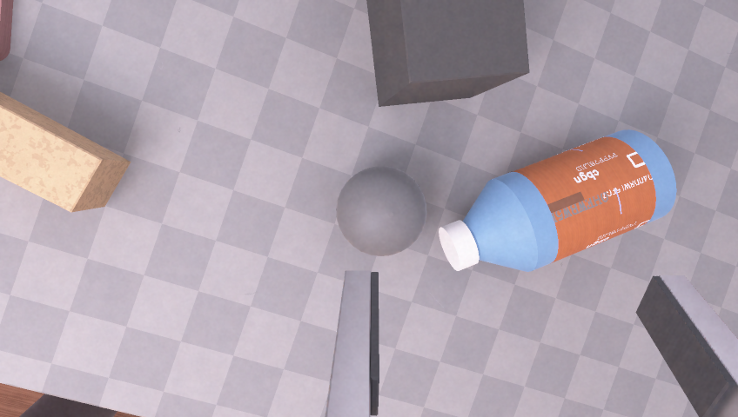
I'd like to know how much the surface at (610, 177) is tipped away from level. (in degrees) 23
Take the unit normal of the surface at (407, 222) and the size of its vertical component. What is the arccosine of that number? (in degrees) 25
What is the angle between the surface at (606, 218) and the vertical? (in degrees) 72
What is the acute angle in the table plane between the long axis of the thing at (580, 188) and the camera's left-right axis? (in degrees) 20
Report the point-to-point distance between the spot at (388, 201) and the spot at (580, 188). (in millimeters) 116
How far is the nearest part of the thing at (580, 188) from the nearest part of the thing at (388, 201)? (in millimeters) 12
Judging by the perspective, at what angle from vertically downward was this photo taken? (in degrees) 10
